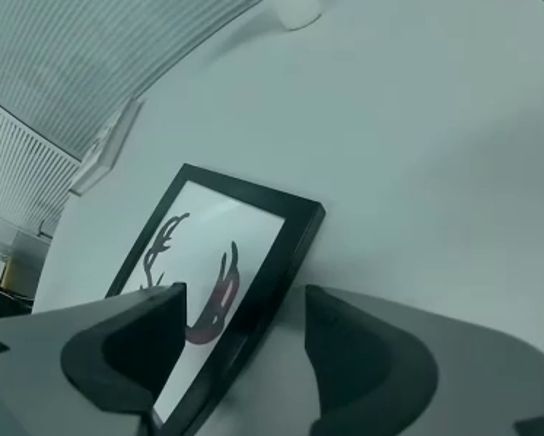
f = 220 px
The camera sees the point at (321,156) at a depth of 14.9 cm.
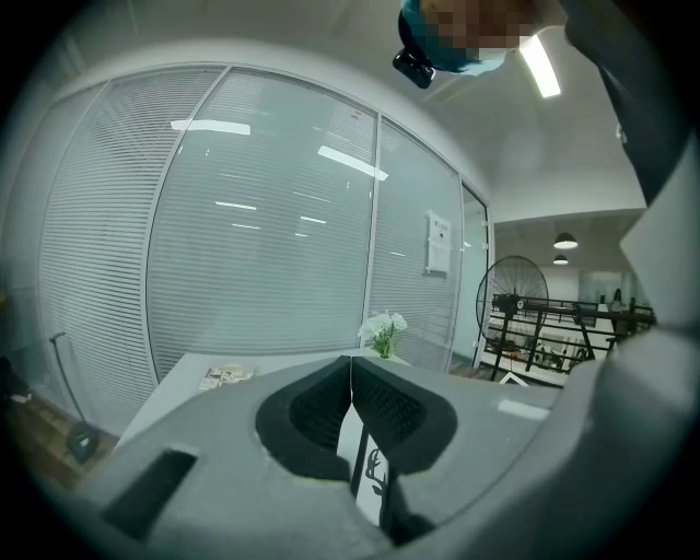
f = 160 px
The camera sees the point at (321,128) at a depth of 74.3 cm.
